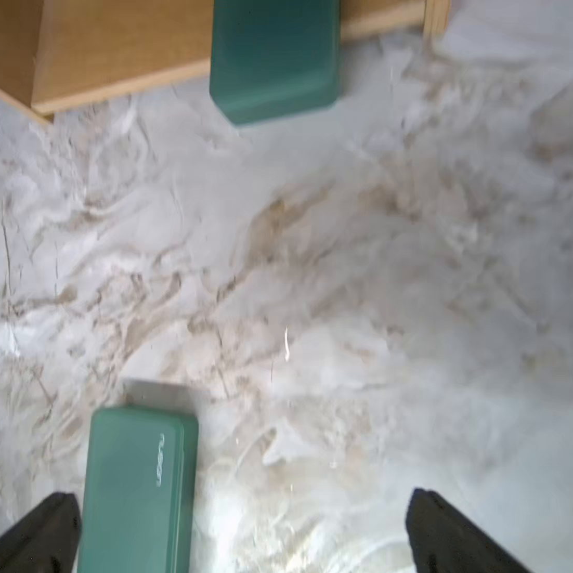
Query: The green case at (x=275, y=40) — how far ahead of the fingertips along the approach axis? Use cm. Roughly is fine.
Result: 17 cm
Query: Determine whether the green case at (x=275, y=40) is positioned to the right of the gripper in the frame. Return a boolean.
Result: true
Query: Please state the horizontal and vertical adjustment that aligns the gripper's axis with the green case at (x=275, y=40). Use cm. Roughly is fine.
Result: 1 cm to the right, 13 cm up
